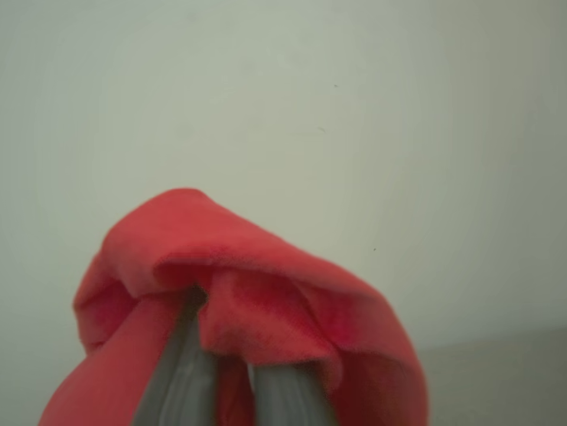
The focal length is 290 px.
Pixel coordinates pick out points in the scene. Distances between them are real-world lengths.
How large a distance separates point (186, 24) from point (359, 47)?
15.71 inches

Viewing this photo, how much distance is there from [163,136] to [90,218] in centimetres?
25.1

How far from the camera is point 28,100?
54.8 centimetres

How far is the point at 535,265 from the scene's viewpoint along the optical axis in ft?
2.768

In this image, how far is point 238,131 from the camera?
0.655m

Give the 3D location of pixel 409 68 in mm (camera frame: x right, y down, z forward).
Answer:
(299, -346, 722)

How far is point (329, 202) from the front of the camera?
2.352 ft

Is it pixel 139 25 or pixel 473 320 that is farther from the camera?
pixel 473 320

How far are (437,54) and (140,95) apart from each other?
71.1 cm

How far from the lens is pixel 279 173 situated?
0.685 meters

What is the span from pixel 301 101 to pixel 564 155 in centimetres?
73.8

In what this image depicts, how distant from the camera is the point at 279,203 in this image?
69.2cm

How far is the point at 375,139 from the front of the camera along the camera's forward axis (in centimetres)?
72.4

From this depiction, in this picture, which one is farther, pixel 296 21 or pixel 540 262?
pixel 540 262

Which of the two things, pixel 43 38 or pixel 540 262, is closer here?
pixel 43 38

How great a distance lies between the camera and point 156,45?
59.3 cm

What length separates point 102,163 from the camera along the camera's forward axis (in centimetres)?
59.8

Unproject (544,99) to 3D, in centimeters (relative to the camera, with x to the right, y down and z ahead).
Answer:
(68.2, -29.7, 80.9)

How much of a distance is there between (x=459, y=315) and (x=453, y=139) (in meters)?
0.457

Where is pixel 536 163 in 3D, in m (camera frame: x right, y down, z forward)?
(0.664, -0.130, 0.820)

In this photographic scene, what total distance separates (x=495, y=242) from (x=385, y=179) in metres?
0.348
